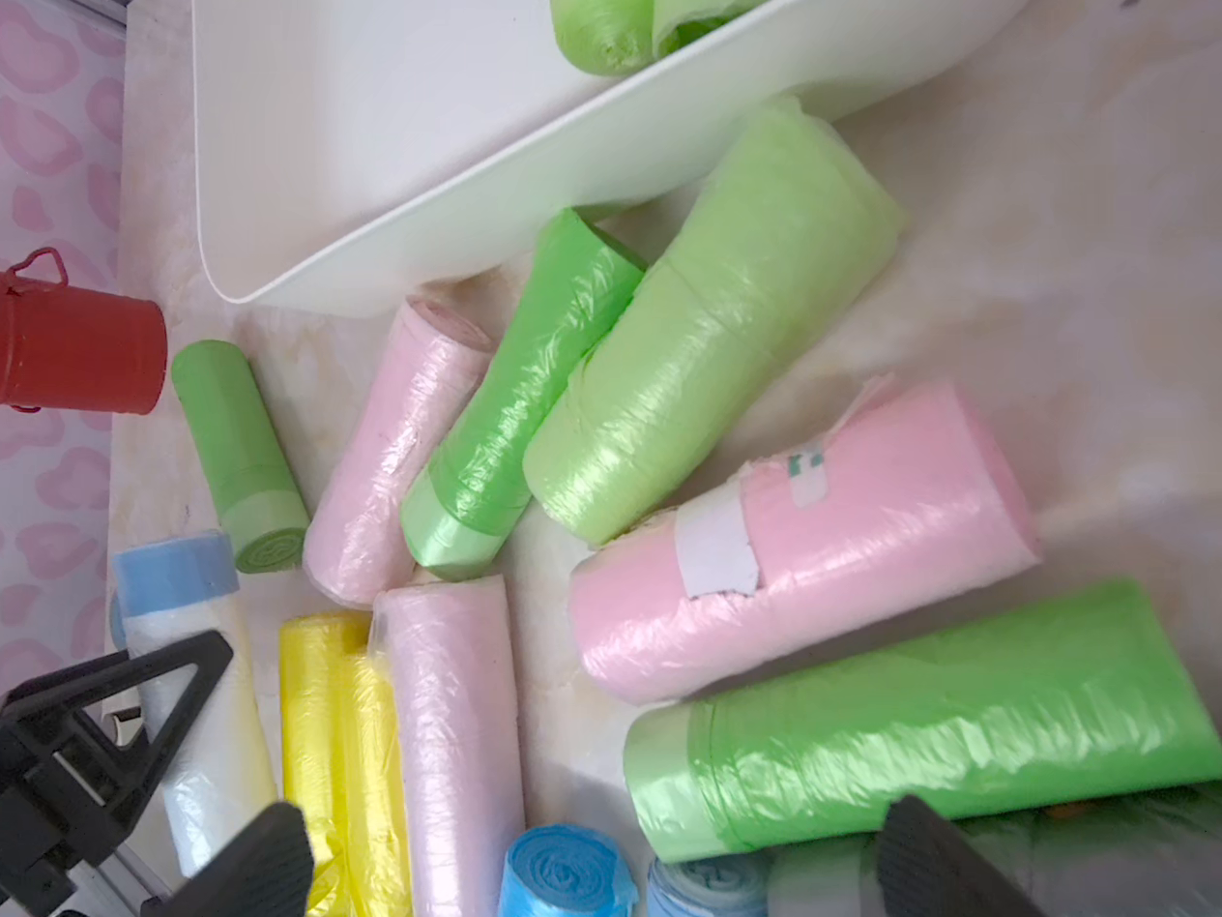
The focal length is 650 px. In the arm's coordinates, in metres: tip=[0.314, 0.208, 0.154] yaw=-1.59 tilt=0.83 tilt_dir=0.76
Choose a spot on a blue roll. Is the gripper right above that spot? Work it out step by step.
Blue roll: pixel (567, 895)
Spot straight below the gripper: (820, 696)
Error right in the picture ~ -0.097 m
Error up in the picture ~ -0.083 m
Picture right, in the arm's axes = (cos(yaw), sin(yaw)) = (cos(-1.59), sin(-1.59)) = (-0.019, -1.000)
Picture up, in the arm's axes = (-sin(yaw), cos(yaw)) = (1.000, -0.019)
Move = error right * picture right + error up * picture up = -0.097 * (-0.019, -1.000) + (-0.083) * (1.000, -0.019) = (-0.081, 0.099) m
Target = tip + move = (0.314, 0.208) + (-0.081, 0.099) = (0.233, 0.307) m
Length of the move = sqrt((-0.081)**2 + 0.099**2) = 0.128 m
Lined up (within 0.02 m)? 0.128 >= 0.02, so no
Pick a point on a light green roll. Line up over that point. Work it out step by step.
Light green roll: pixel (470, 496)
Spot straight below the gripper: (820, 696)
Error right in the picture ~ -0.137 m
Error up in the picture ~ 0.054 m
Picture right, in the arm's axes = (cos(yaw), sin(yaw)) = (cos(-1.59), sin(-1.59)) = (-0.019, -1.000)
Picture up, in the arm's axes = (-sin(yaw), cos(yaw)) = (1.000, -0.019)
Move = error right * picture right + error up * picture up = -0.137 * (-0.019, -1.000) + 0.054 * (1.000, -0.019) = (0.057, 0.136) m
Target = tip + move = (0.314, 0.208) + (0.057, 0.136) = (0.371, 0.344) m
Length of the move = sqrt(0.057**2 + 0.136**2) = 0.147 m
Lined up to begin with (within 0.02 m)? 0.147 >= 0.02, so no
